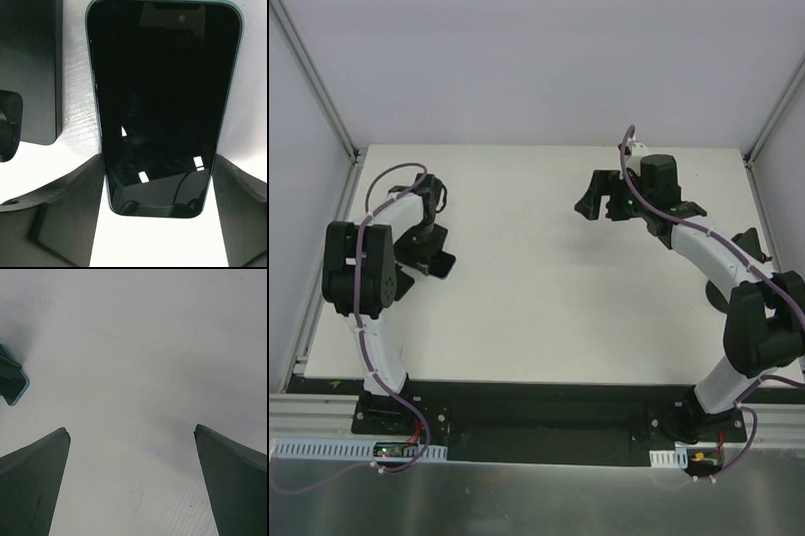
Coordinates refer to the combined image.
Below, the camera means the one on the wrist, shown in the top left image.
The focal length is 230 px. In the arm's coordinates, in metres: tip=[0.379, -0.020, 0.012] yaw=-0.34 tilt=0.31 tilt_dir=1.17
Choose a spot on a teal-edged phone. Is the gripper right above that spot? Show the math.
Teal-edged phone: pixel (163, 101)
Spot straight below the gripper: (159, 159)
Offset right in the picture ≈ 0.003 m
Offset up in the picture ≈ 0.046 m
Picture right, in the arm's axes = (cos(yaw), sin(yaw)) = (cos(-0.34), sin(-0.34)) = (0.943, -0.333)
Picture up, in the arm's axes = (-sin(yaw), cos(yaw)) = (0.333, 0.943)
Move = offset right × picture right + offset up × picture up = 0.003 × (0.943, -0.333) + 0.046 × (0.333, 0.943) = (0.018, 0.042) m
Goal = tip + move = (0.379, -0.020) + (0.018, 0.042) = (0.397, 0.022) m
Distance to move = √(0.018² + 0.042²) = 0.046 m
Lined up (within 0.02 m)? 0.046 ≥ 0.02, so no
